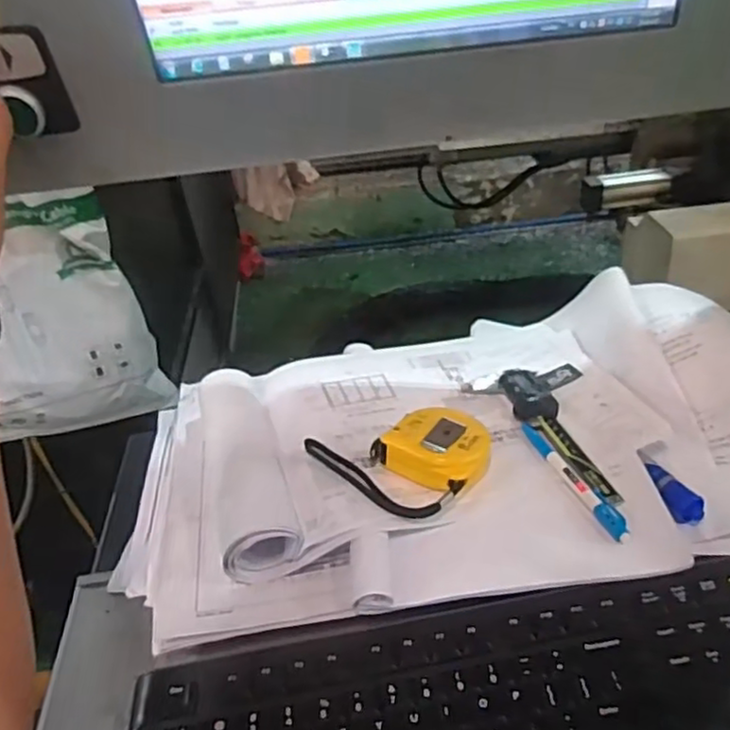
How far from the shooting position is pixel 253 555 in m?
0.455

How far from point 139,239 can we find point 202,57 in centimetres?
151.4

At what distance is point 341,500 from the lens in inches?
18.38

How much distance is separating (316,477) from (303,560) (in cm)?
6.6

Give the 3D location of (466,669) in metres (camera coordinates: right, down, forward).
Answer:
(0.058, 0.173, 0.364)

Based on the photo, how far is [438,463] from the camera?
465mm

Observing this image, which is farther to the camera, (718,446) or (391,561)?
(718,446)

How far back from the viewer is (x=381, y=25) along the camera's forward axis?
1.548ft

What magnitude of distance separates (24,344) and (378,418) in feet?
1.229

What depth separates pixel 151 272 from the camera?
1.997 m

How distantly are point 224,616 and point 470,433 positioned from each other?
202 mm

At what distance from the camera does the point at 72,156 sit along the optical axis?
19.49 inches

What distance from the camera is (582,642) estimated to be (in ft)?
1.196

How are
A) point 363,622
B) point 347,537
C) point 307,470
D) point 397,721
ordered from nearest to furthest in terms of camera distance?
point 397,721
point 363,622
point 347,537
point 307,470

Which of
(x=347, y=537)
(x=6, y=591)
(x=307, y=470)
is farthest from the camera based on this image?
(x=307, y=470)

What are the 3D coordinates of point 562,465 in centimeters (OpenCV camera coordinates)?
(14.5, 7.5, 48.0)

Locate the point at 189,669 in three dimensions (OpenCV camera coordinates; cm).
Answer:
(-10.1, 18.0, 39.6)

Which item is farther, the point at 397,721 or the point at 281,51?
the point at 281,51

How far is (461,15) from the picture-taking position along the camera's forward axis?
1.549ft

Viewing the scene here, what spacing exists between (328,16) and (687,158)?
6.569 ft

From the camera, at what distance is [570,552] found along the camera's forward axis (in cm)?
41.7

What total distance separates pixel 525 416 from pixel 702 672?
0.243m

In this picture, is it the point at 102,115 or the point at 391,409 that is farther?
the point at 391,409
